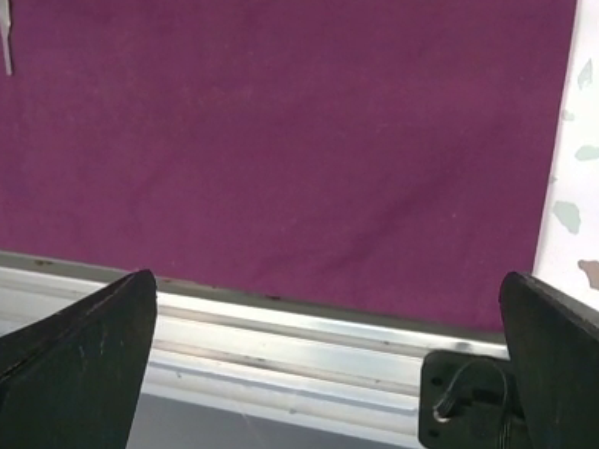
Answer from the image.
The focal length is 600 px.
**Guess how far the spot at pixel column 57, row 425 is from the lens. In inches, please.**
About 3.9 inches

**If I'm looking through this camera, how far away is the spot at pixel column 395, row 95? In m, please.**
About 0.294 meters

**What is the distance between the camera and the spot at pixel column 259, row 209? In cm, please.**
About 34.9 centimeters

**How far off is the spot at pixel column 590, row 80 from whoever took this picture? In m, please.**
About 0.261 meters

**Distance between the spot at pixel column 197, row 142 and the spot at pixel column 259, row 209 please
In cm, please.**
About 5.1 centimeters

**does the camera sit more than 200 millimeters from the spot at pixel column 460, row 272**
Yep

